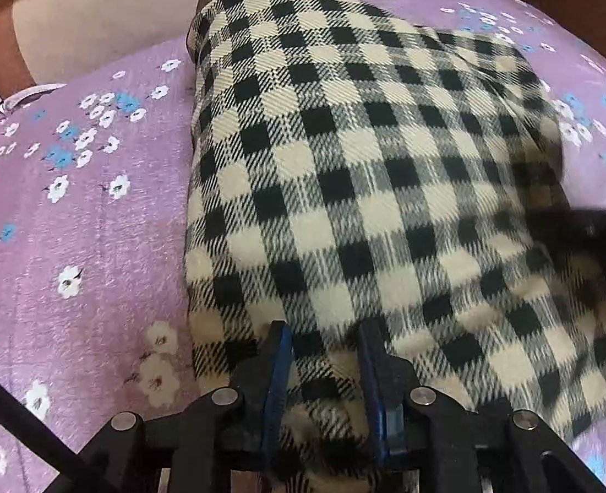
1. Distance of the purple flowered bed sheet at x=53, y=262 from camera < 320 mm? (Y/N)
Y
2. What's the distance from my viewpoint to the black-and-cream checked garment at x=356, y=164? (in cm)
~11.7 cm
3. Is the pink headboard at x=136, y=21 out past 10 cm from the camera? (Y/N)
Y
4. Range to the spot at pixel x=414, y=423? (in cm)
~7.1 cm
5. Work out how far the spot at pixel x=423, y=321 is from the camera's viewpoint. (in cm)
~11.0 cm
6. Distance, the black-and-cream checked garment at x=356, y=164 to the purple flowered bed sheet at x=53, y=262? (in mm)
~208 mm
